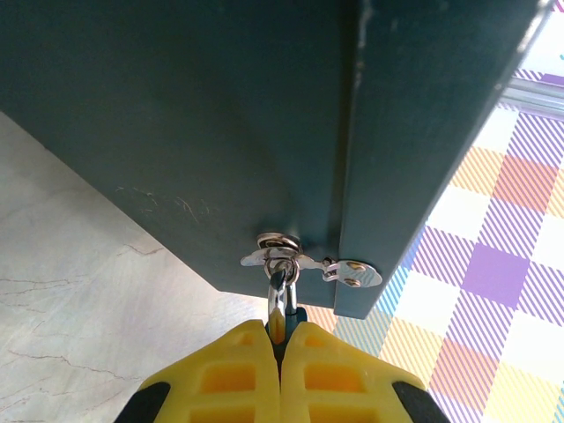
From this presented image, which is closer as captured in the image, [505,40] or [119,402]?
[505,40]

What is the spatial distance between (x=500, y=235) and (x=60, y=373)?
66.9cm

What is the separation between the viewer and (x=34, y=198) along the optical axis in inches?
4.09

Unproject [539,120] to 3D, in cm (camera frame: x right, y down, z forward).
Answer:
(48.5, -17.1, 63.2)

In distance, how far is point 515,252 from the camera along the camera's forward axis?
591mm

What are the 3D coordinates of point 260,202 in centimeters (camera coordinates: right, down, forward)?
(-0.4, -0.2, 8.1)

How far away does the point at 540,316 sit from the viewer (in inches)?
22.05

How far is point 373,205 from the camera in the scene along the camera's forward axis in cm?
7.2

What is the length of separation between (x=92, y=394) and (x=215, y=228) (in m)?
0.126

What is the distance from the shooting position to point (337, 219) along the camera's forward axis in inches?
3.13

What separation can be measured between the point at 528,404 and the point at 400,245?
650mm

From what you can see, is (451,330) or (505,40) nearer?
(505,40)

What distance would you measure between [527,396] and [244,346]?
664 mm

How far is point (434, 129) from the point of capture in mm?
51

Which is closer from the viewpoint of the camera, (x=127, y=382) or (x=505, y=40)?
(x=505, y=40)

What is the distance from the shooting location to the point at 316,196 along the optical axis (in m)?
0.074

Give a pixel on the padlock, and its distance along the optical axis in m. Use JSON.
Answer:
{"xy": [278, 290], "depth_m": 0.092}

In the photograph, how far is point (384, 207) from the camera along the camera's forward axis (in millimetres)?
72

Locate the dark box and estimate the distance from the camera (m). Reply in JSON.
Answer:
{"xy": [177, 132], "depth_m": 0.065}
